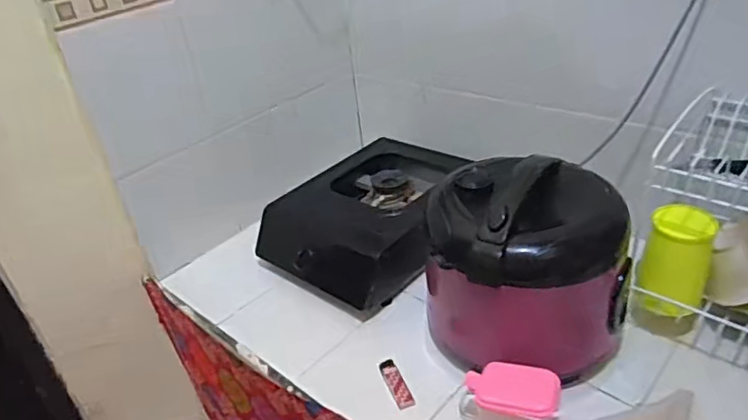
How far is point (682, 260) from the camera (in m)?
0.716
